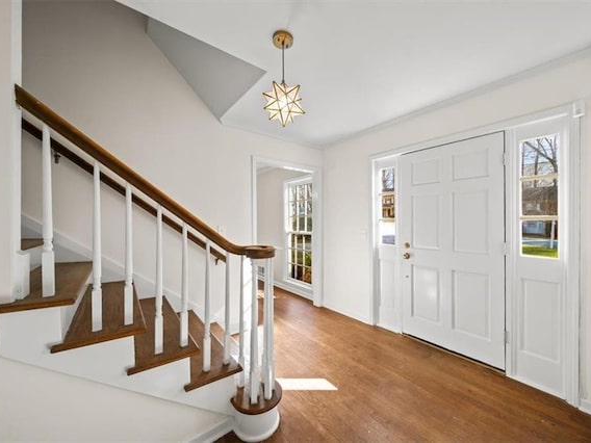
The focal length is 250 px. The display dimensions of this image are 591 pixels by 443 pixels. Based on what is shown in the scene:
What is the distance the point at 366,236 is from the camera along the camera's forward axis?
302 centimetres

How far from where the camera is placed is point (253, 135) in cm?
301

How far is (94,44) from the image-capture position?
2183mm

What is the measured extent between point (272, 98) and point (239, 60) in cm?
81

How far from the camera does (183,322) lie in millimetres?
1395

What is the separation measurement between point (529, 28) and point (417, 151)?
1207 mm

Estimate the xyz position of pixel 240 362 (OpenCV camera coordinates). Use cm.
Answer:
(-32, 86, 155)

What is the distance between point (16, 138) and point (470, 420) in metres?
2.76

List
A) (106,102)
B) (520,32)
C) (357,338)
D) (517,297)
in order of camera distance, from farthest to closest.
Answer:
(357,338) → (106,102) → (517,297) → (520,32)

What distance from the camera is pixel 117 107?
7.42 ft

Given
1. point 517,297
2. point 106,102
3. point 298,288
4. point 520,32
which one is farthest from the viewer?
point 298,288

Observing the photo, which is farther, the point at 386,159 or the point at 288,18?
the point at 386,159

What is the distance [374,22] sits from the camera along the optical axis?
1428 millimetres

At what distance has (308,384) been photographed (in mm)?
1930

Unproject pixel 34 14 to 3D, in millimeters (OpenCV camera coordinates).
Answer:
(-1913, -1533, 1983)

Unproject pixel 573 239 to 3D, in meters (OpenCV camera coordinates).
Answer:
(1.87, 0.12, 1.57)

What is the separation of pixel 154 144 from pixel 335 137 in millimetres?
2045

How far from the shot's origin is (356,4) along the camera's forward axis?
133 centimetres

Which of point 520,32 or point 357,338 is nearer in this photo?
point 520,32

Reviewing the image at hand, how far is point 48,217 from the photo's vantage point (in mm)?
1121

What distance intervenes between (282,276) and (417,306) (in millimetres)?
2743

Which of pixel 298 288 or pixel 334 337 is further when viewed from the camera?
pixel 298 288

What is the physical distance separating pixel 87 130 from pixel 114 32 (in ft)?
2.98
